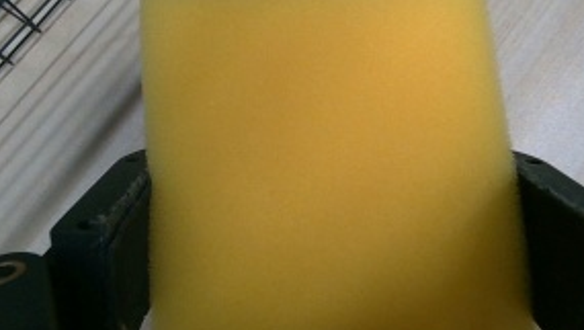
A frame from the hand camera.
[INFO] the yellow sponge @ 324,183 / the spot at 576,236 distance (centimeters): 4.2
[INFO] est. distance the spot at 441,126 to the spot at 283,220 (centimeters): 3.4
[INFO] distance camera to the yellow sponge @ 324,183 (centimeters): 8.2
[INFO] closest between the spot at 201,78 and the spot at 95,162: spot at 201,78
